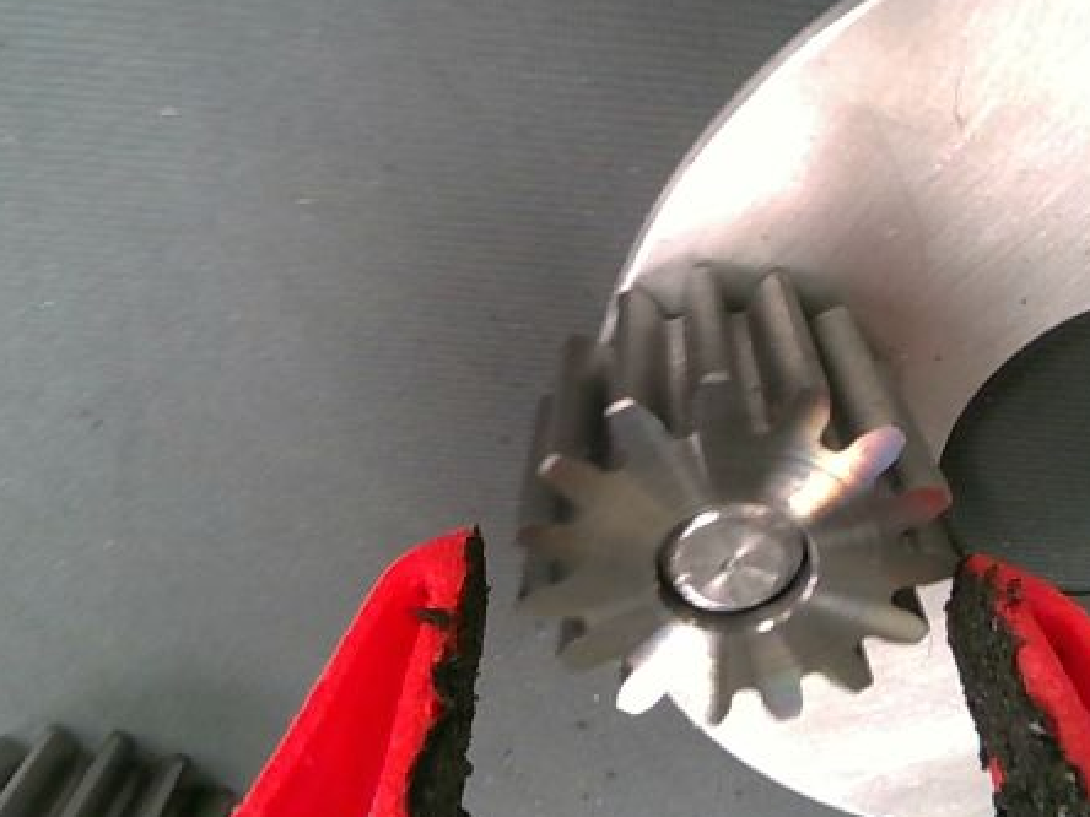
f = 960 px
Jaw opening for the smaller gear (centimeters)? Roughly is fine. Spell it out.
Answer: four centimetres
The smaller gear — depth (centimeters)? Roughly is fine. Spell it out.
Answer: nine centimetres
